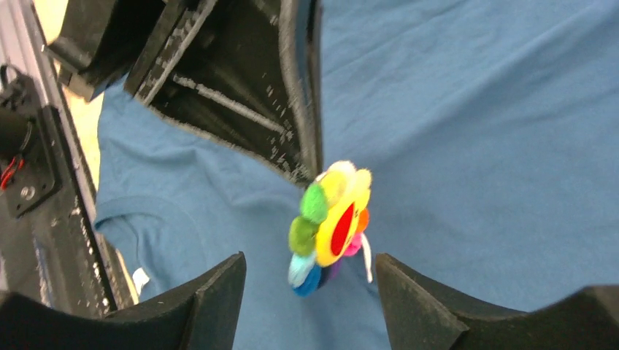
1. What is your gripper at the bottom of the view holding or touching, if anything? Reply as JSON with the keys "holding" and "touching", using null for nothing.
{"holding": null, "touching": null}
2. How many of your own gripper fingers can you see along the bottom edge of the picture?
Two fingers
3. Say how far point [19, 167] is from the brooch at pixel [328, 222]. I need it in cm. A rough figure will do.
roughly 43 centimeters
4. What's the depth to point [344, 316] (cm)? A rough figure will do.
roughly 24 centimeters
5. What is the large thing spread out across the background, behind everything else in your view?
It is a blue cloth, possibly a garment.
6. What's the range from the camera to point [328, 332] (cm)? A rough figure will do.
roughly 24 centimeters
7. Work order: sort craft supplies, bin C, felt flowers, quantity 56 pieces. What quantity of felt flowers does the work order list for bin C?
The work order lists 56 pieces.
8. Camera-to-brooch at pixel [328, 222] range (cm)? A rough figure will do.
roughly 15 centimeters
